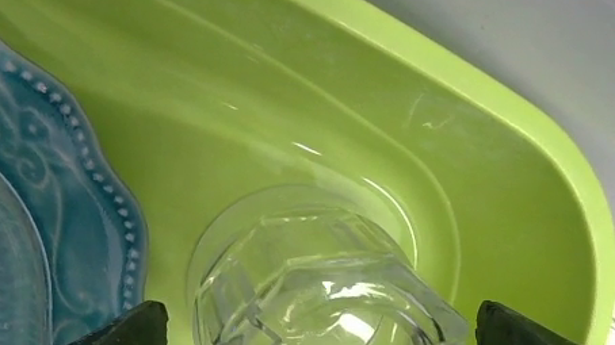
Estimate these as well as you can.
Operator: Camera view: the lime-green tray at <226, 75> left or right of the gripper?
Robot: Left, as far as I can tell.
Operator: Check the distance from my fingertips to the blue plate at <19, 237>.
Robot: My estimate: 10.2 cm.
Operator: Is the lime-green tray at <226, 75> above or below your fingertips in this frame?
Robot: The lime-green tray at <226, 75> appears above the fingertips in the frame.
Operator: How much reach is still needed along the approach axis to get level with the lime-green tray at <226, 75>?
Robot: Roughly 8.1 cm.
